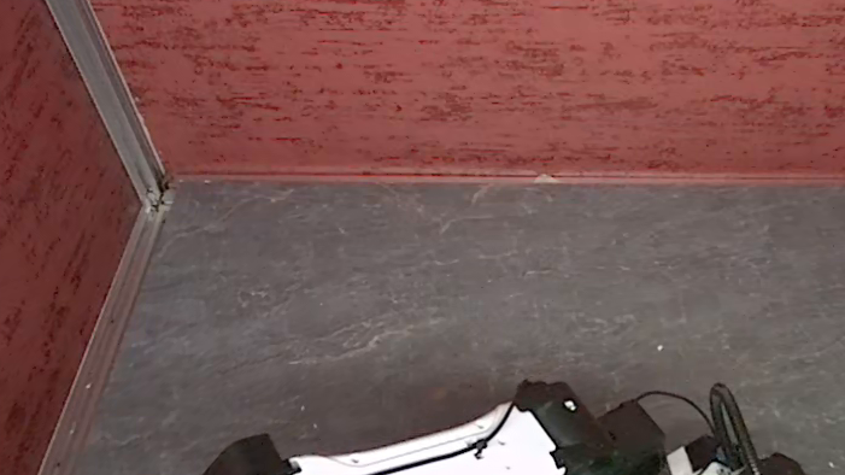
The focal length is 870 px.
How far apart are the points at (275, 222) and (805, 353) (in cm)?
72.0
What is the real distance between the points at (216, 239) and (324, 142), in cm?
19.9
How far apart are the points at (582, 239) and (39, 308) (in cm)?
66.6
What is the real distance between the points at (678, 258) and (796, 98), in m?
0.263
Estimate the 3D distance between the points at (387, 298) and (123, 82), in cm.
45.5
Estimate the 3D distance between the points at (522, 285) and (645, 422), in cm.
45.5
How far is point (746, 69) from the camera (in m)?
1.118
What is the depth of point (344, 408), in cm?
101.5
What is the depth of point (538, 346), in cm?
106.8
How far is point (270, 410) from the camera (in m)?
1.015
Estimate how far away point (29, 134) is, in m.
0.982
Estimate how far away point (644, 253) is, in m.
1.162
